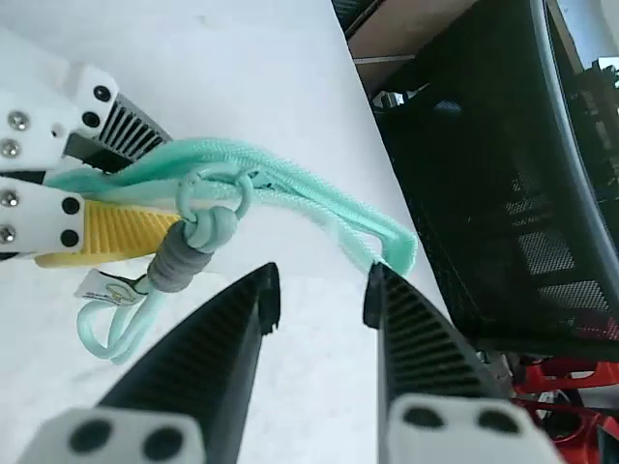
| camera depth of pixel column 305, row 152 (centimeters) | 47 |
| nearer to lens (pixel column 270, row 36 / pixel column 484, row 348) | pixel column 270, row 36 |
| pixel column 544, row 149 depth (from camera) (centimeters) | 52 |
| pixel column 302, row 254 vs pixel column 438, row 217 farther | pixel column 438, row 217 |
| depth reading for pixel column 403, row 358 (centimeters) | 10 |
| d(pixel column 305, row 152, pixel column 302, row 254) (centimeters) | 12 |
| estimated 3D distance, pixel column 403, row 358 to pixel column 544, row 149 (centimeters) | 51 |
